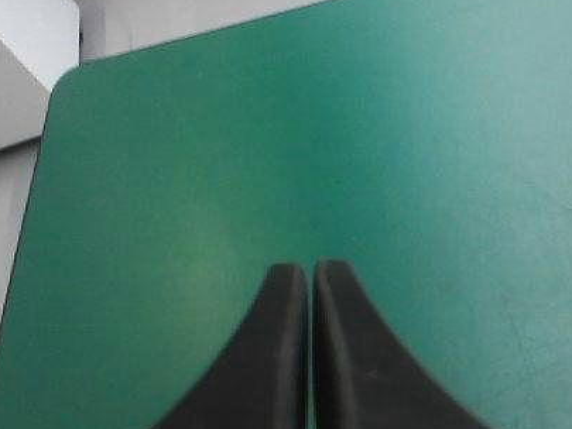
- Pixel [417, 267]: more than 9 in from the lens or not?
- Yes
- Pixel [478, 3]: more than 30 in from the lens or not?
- No
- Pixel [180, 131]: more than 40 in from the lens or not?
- No
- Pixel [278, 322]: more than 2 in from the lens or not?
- Yes
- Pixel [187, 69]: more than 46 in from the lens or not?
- No
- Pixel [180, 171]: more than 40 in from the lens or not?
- No
